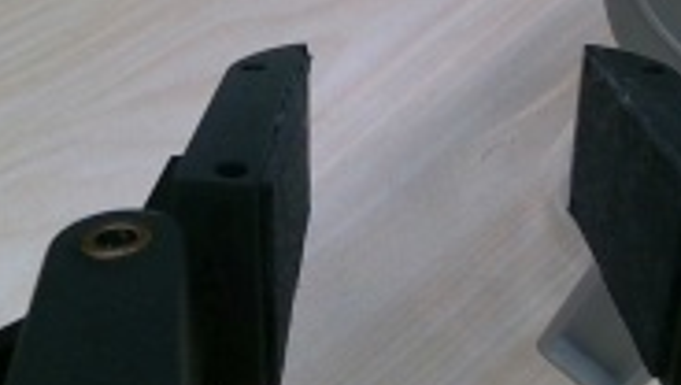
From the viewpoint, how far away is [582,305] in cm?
16.7

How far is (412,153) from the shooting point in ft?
0.761

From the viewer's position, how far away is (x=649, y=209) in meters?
0.087

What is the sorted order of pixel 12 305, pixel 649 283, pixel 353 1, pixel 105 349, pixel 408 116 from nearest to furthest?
1. pixel 105 349
2. pixel 649 283
3. pixel 12 305
4. pixel 408 116
5. pixel 353 1

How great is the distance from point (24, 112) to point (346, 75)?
9.4cm

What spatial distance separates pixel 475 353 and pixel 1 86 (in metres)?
0.156

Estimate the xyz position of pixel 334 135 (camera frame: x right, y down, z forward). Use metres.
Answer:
(-0.001, -0.017, 0.234)

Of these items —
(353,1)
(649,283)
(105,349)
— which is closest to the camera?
(105,349)

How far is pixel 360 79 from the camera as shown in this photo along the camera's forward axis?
9.59 inches

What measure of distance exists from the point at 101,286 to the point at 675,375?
0.059 meters

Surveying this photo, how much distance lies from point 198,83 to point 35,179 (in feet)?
0.172

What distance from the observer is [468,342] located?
0.207 meters

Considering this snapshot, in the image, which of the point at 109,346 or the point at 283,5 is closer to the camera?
the point at 109,346

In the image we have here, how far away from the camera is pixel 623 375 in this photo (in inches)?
6.73

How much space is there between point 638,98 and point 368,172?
0.139m

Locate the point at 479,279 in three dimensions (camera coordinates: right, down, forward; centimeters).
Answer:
(3.7, 2.3, 21.4)

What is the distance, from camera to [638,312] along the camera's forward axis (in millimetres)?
91

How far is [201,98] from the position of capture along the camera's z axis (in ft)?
0.787

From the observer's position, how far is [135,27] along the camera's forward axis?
25.2 centimetres

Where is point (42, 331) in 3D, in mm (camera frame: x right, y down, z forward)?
(-23, 11, 65)

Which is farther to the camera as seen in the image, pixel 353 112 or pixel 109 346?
pixel 353 112

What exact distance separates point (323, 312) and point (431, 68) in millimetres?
84

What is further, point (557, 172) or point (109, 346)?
point (557, 172)
